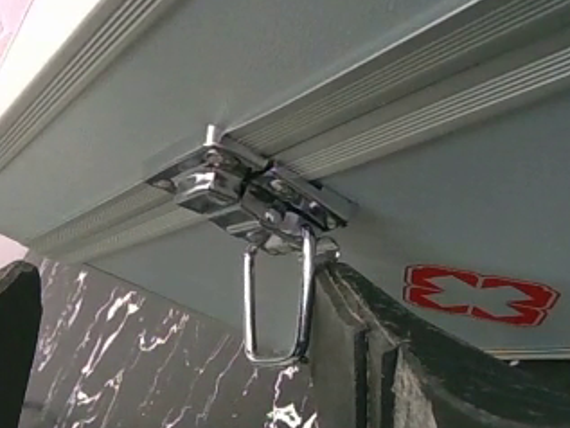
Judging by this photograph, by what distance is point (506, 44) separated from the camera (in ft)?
0.294

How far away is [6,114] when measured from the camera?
0.140 meters

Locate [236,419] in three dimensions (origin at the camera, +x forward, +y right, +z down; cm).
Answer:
(32.2, -2.3, 9.3)

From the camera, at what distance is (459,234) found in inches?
5.74

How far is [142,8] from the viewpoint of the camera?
0.322ft

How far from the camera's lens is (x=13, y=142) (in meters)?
0.153

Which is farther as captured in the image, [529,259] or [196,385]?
[196,385]

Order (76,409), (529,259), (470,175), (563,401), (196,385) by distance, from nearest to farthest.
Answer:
1. (563,401)
2. (470,175)
3. (529,259)
4. (196,385)
5. (76,409)

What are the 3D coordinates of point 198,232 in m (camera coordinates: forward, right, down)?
(0.173, -0.021, 0.005)

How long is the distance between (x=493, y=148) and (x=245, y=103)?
0.131 ft

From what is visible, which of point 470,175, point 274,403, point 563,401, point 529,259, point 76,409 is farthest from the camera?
point 76,409

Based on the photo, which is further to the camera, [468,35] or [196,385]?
[196,385]

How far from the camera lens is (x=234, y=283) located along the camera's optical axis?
0.653 feet

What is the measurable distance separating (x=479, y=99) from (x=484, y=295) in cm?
8.1

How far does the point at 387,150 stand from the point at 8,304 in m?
0.070

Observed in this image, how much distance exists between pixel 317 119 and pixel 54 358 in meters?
0.517

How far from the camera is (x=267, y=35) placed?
0.323 feet

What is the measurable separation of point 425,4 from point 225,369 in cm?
28.4

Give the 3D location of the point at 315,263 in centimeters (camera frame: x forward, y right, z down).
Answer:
(14.1, 0.6, 1.0)

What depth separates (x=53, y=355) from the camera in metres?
0.583

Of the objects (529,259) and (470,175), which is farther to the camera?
(529,259)

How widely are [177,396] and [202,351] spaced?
1.10 inches

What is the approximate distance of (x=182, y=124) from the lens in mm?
128
